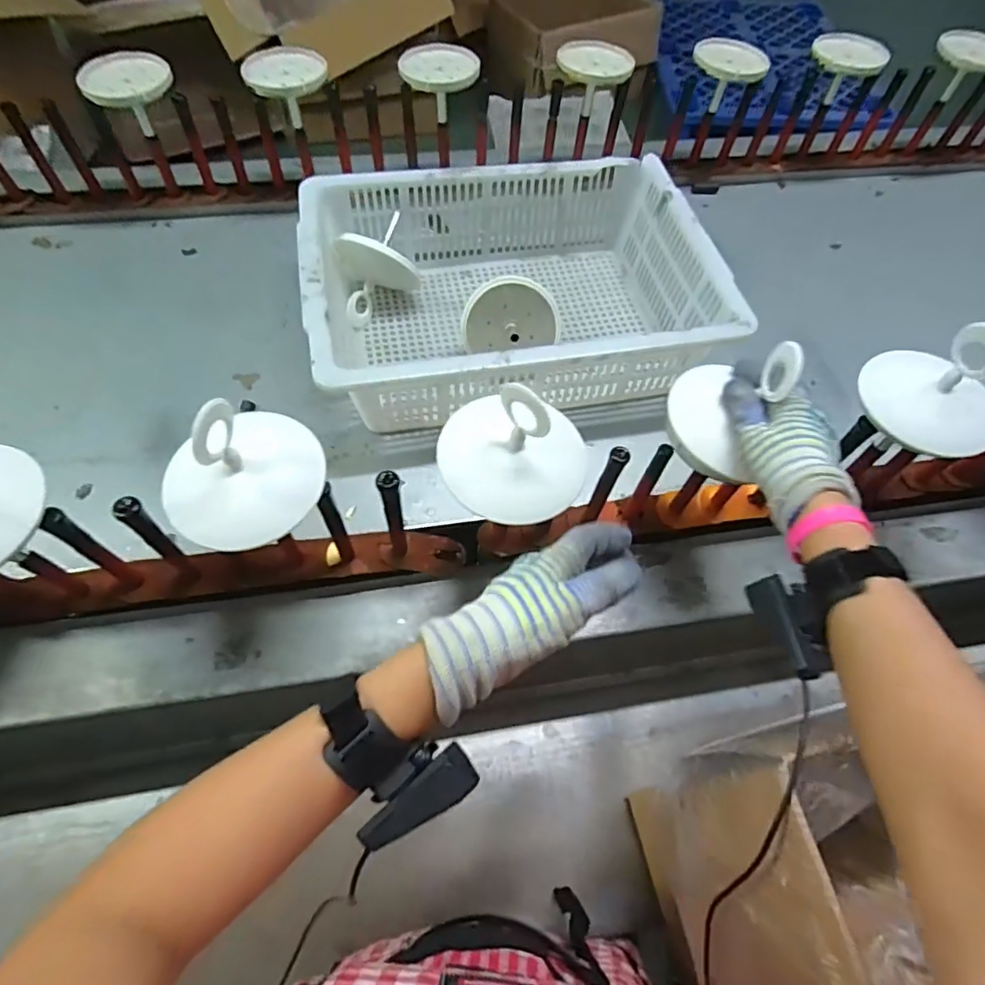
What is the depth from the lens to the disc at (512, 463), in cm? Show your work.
Edge pixels: (435, 454), (588, 454)
Real size across the line of sight: about 12.2 cm
Size in the image = 588 - 435 = 153 px
Focal length: about 590 px
Distance from the camera = focal length * real size / size in the image = 590 * 12.2 / 153 = 47.0 cm
